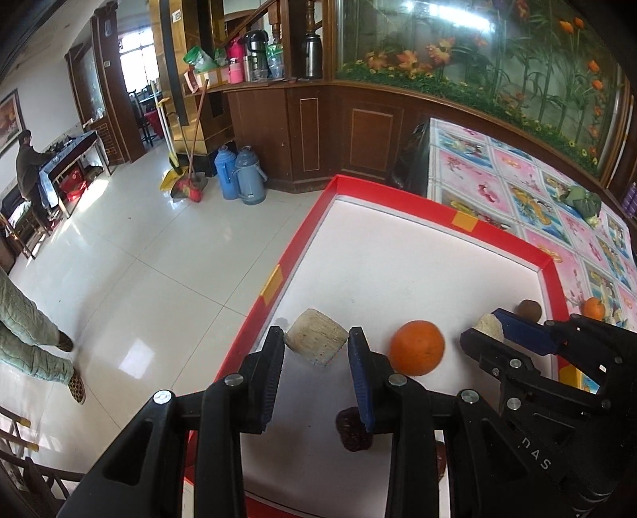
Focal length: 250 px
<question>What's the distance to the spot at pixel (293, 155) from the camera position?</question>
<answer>136.4 centimetres</answer>
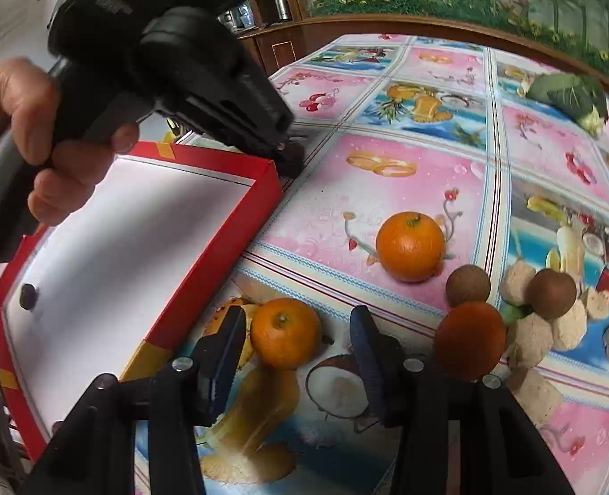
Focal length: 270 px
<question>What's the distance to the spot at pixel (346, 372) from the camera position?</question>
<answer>11.3 centimetres</answer>
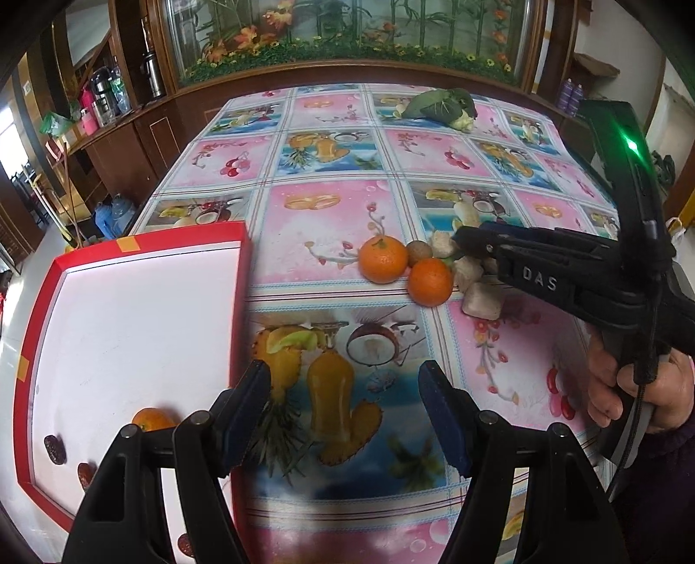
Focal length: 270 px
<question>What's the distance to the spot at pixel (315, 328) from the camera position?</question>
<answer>17.8 centimetres</answer>
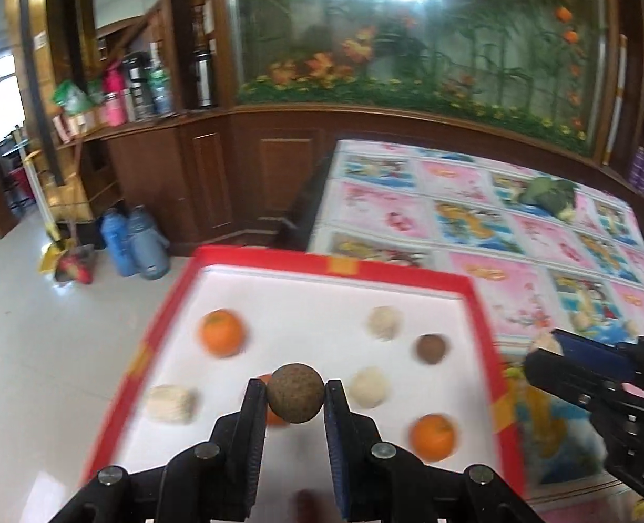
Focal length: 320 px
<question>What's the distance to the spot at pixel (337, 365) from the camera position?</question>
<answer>22.9 centimetres</answer>
